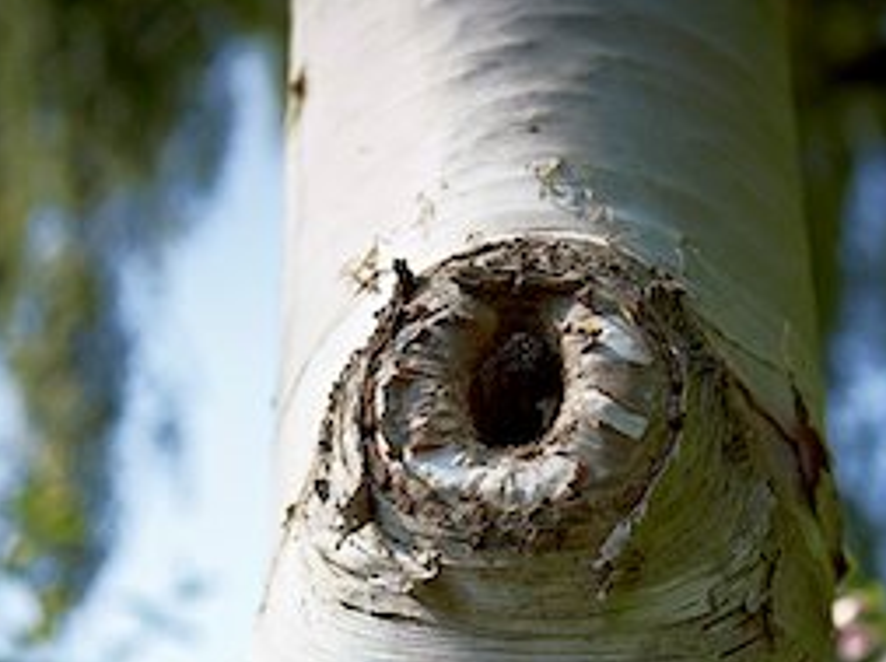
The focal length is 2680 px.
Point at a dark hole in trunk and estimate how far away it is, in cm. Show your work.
Position in the image: (516, 383)
Endpoints: (499, 446), (534, 320)
Span in pixels = sqrt((534 - 499)^2 + (446 - 320)^2) = 131 px
Actual span: about 4.5 cm
Depth = focal length * actual span / span in pixels = 2680 * 4.5 / 131 = 92.1 cm
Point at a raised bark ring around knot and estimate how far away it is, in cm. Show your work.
Position in the image: (495, 429)
Endpoints: (337, 593), (649, 271)
Span in pixels = sqrt((649 - 337)^2 + (593 - 271)^2) = 448 px
Actual span: about 14.8 cm
Depth = focal length * actual span / span in pixels = 2680 * 14.8 / 448 = 88.5 cm
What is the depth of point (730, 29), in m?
1.047
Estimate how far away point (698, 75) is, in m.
1.013
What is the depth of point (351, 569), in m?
0.901
